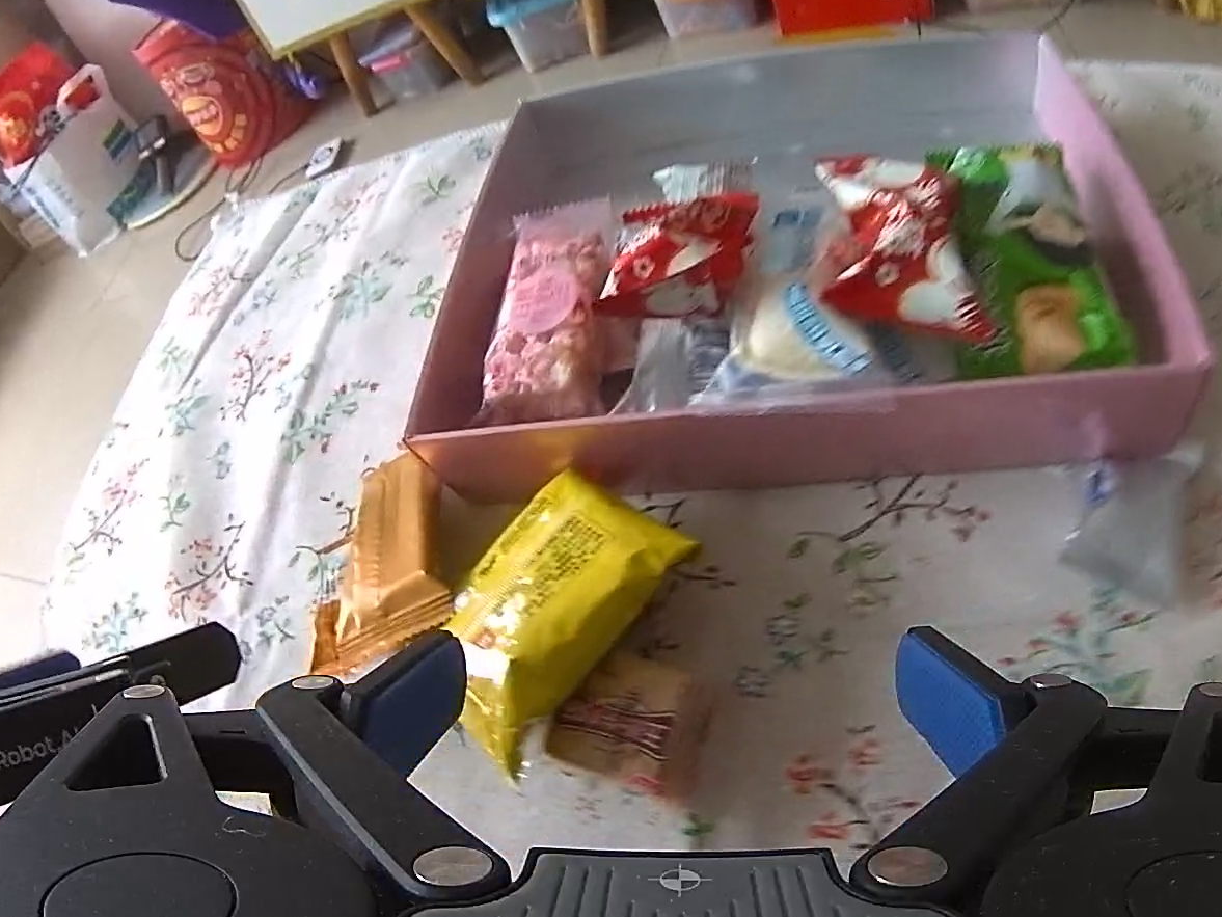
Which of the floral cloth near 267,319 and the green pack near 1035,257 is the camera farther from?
the floral cloth

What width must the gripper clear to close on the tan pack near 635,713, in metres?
0.037 metres

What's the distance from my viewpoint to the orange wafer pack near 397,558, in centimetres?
23.0 centimetres

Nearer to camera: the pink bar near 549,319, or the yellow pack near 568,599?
the yellow pack

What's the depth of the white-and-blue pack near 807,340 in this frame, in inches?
8.2 inches

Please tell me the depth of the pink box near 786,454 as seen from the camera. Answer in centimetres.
23.0 centimetres

